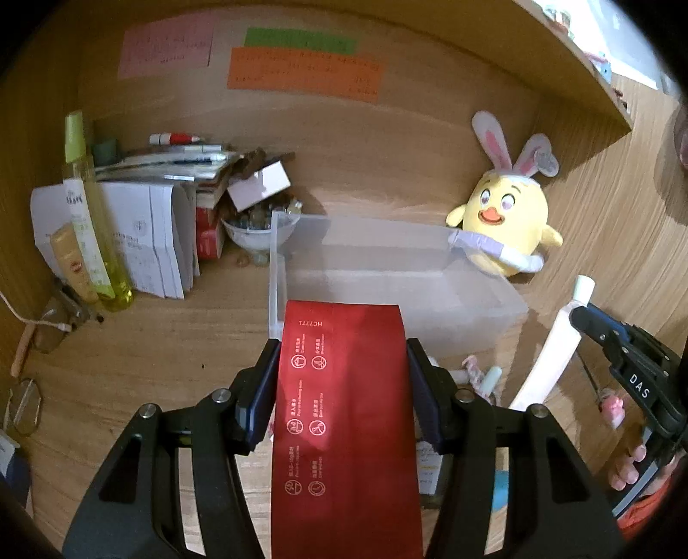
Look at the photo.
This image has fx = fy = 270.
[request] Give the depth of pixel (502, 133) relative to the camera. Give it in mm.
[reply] about 334 mm
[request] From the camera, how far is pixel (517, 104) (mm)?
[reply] about 327 mm
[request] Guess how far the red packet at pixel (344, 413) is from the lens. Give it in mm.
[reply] about 89 mm
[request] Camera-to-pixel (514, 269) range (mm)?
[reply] about 351 mm
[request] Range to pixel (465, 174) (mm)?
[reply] about 418 mm
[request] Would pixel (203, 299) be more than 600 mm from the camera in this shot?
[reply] no
